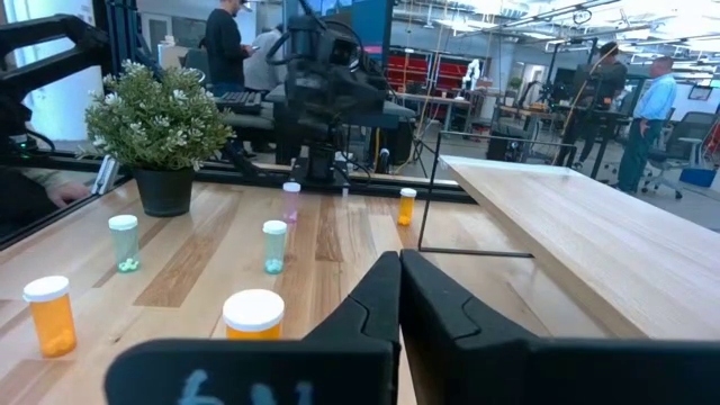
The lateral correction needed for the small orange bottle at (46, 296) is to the left.
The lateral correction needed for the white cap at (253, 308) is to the left.
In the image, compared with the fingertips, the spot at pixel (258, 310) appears lower.
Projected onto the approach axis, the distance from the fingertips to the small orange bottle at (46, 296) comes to 133 millimetres.
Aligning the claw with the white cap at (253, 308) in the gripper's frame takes 94 millimetres left and 112 millimetres down.
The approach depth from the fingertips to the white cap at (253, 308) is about 132 millimetres.
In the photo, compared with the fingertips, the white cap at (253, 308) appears lower.
